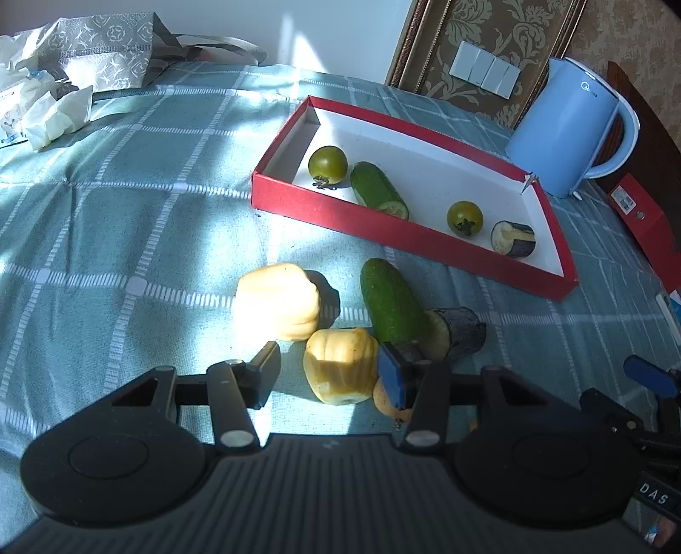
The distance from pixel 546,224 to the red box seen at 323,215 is 27.5 centimetres.
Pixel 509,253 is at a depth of 26.4 centimetres.
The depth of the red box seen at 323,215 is 23.8 centimetres.
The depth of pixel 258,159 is 29.1 centimetres.
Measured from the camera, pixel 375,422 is 16.8 centimetres away.
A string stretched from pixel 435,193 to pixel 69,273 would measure 34.4 centimetres.
